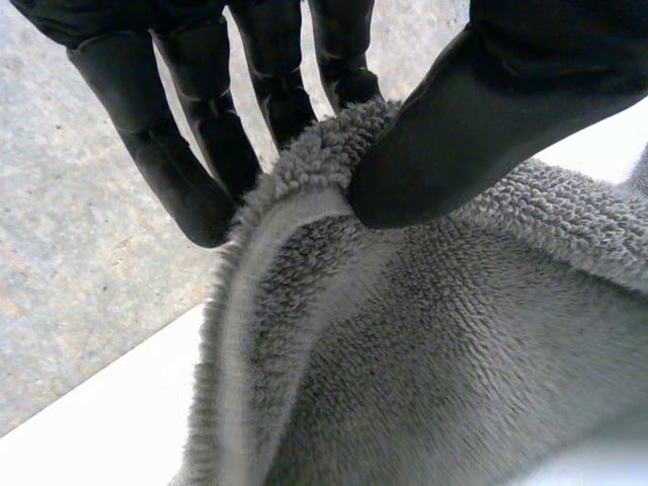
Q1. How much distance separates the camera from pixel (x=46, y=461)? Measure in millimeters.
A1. Approximately 433 millimeters

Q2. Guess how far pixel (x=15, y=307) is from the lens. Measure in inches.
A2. Approximately 20.6 inches

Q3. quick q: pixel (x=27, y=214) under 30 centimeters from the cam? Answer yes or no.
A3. No

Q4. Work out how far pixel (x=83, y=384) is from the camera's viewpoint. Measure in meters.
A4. Approximately 0.561 meters

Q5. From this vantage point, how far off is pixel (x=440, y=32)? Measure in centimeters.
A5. Approximately 83.4 centimeters

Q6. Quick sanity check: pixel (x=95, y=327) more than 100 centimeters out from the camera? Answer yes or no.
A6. No

